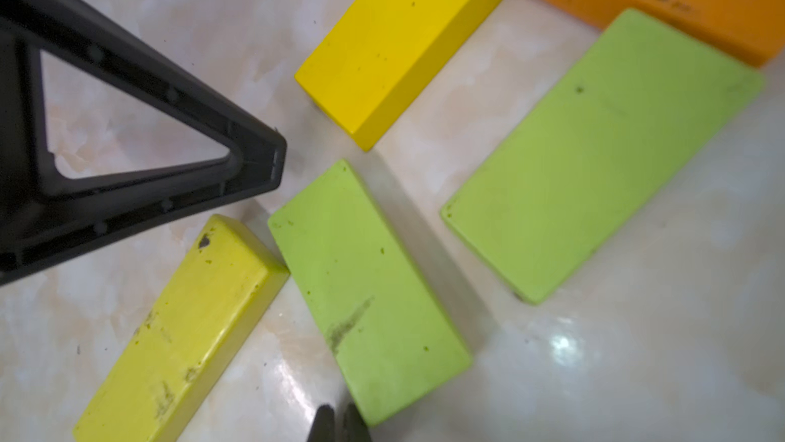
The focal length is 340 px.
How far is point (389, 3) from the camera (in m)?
0.100
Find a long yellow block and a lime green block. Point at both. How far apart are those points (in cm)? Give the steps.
Long yellow block: pixel (228, 279), depth ≈ 10.5 cm
Lime green block: pixel (653, 91), depth ≈ 7.3 cm
Gap across the image ≈ 11.0 cm
Depth gap = 10.5 − 7.3 = 3.2 cm
Total distance = √(gap across the image² + depth gap²) = √(11.0² + 3.2²) = 11.5 cm
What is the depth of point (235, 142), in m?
0.087
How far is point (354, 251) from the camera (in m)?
0.090
